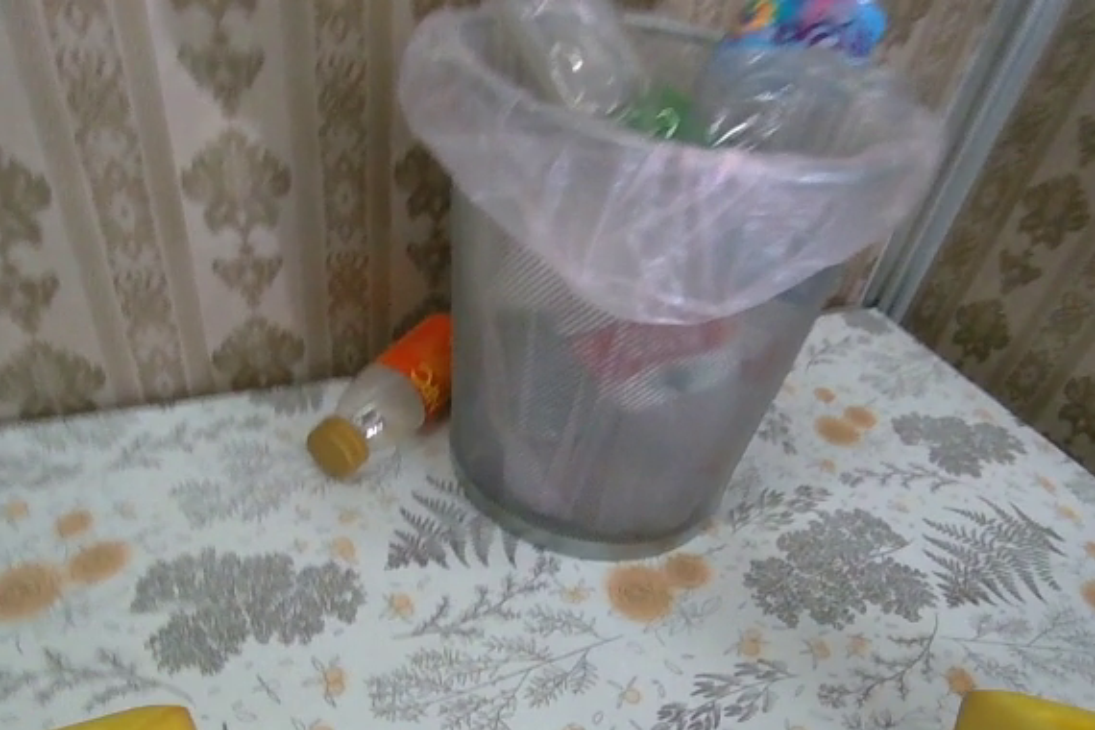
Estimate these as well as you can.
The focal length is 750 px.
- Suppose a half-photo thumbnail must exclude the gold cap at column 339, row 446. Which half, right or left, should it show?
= right
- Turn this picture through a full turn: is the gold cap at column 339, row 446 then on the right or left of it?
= left
